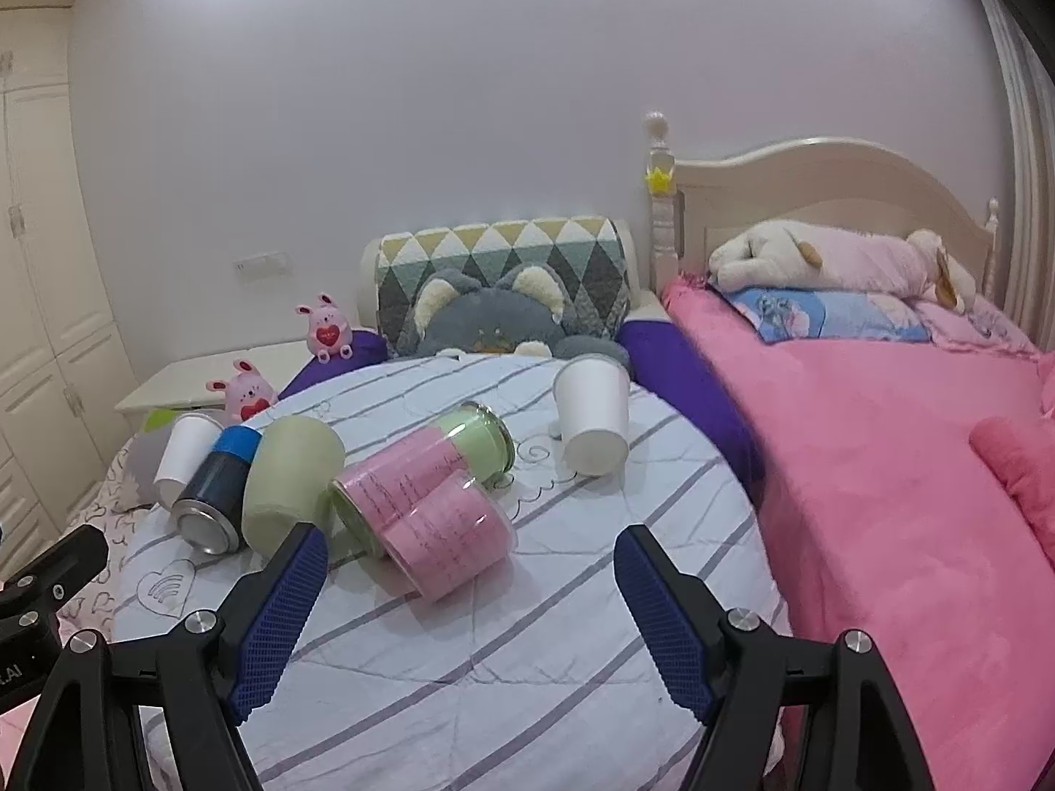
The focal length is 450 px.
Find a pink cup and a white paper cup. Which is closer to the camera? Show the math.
Pink cup: at (454, 534), depth ≈ 25.3 cm
White paper cup: at (592, 389), depth ≈ 35.4 cm
Compare the depths: 25.3 < 35.4
Closer to the camera: pink cup
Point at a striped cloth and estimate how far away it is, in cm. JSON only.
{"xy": [499, 719], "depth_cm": 19.0}
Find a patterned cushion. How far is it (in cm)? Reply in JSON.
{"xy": [584, 250], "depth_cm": 105.4}
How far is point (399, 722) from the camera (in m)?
0.194
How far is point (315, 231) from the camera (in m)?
1.284
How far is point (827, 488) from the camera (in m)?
0.464
